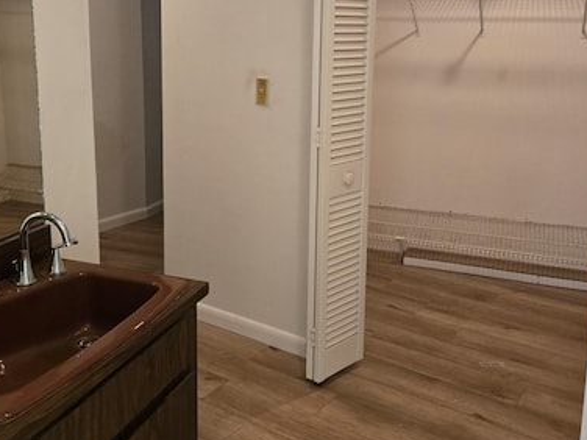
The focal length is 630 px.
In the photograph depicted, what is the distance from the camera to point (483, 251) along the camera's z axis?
448 cm

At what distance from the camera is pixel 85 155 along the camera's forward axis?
87.6 inches

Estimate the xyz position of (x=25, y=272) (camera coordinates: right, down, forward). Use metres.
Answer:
(-0.78, 0.15, 1.84)

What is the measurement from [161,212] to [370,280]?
7.07 ft

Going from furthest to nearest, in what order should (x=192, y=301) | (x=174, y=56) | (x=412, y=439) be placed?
(x=174, y=56) > (x=412, y=439) > (x=192, y=301)

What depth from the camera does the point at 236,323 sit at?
3383mm

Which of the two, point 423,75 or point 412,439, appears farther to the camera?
point 423,75

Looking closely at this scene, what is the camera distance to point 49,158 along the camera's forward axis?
209 centimetres

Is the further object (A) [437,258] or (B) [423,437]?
(A) [437,258]

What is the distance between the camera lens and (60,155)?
2123 millimetres

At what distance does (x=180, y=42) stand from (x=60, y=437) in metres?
2.29

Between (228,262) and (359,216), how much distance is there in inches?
32.4

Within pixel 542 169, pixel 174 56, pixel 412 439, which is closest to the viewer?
pixel 412 439

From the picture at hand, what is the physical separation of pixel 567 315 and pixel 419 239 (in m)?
1.21

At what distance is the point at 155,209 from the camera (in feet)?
18.0

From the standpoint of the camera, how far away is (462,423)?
2.72 meters

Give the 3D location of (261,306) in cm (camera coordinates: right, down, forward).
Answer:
(-17, 44, 328)

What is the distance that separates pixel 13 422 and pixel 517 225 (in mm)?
3788

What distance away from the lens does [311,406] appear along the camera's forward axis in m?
2.79

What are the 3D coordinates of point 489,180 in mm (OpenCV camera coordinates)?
(1351, -281, 4384)

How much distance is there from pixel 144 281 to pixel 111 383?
1.28 feet

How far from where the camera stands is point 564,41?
3946mm

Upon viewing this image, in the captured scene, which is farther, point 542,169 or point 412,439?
point 542,169
